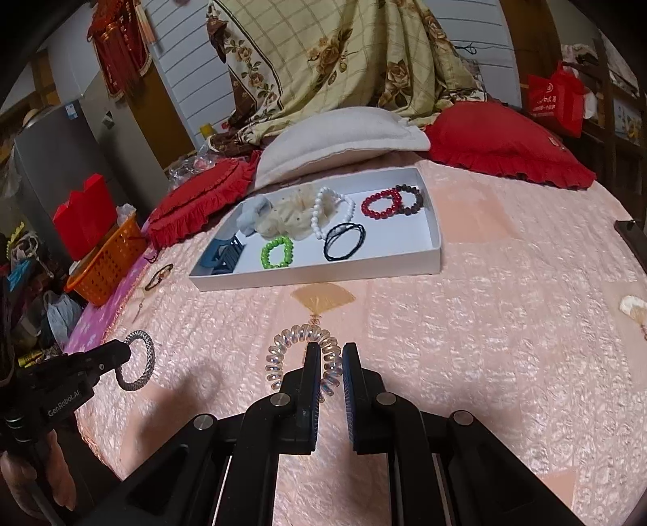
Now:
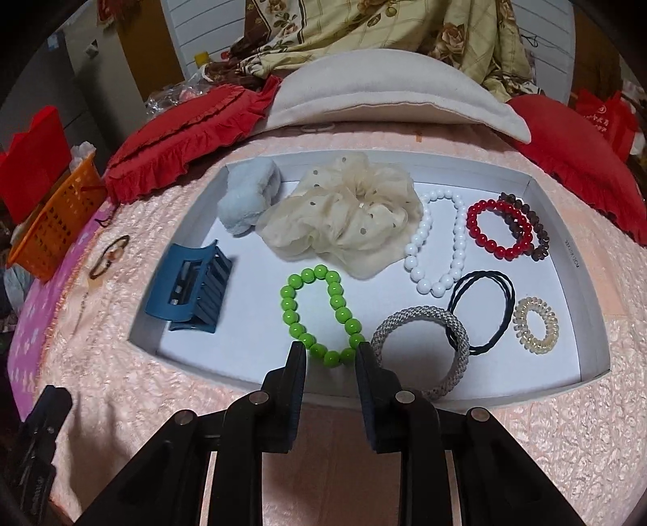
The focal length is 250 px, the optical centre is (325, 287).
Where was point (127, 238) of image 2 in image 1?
[172, 265]
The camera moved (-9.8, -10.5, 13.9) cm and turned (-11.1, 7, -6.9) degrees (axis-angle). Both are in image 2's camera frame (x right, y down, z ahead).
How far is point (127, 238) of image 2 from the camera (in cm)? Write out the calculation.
In image 1: (172, 265)
Lens distortion: too large to triangulate
Depth by eye ≈ 25.5 cm
